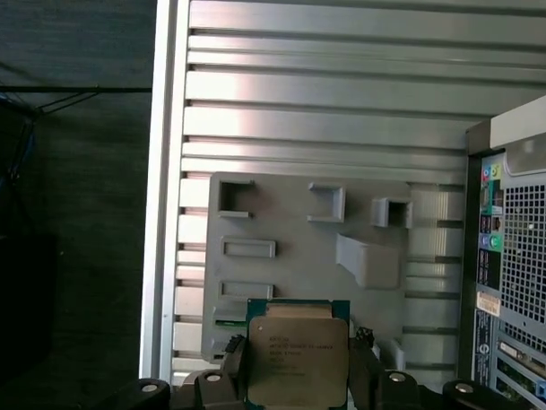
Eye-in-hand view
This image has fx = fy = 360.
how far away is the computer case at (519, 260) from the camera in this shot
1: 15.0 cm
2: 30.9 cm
2
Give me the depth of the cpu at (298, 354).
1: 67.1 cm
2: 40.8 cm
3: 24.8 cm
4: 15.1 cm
4
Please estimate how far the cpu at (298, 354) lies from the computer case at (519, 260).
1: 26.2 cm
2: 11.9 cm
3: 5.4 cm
1
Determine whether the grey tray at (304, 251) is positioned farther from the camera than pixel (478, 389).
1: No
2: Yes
2
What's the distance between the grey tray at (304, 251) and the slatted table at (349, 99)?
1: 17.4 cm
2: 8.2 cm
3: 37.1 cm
1
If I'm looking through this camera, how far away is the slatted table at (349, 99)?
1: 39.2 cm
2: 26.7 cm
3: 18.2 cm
1
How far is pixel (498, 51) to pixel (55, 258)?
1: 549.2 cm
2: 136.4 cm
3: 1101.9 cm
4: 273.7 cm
2
